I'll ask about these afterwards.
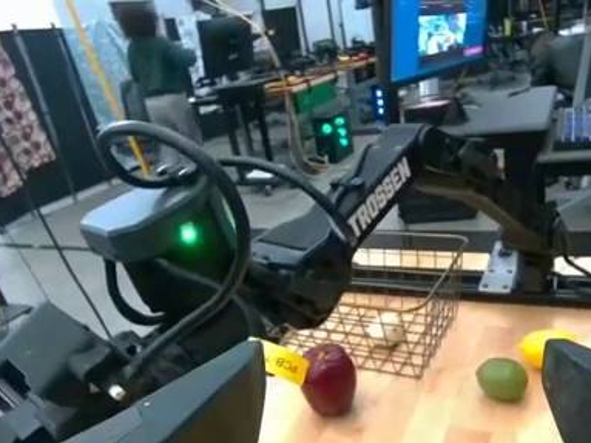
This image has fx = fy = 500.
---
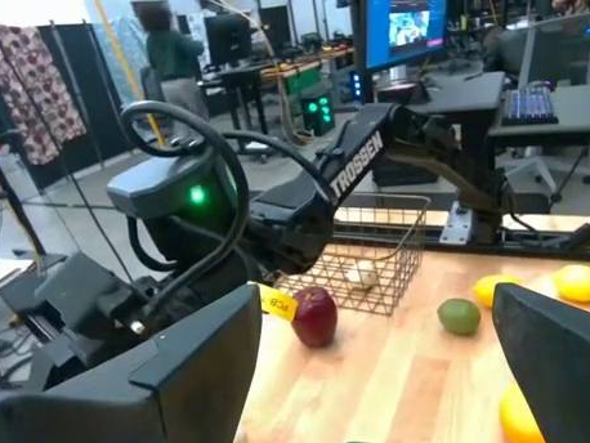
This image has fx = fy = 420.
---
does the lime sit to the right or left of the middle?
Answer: right
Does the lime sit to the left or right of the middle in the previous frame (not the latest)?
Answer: right
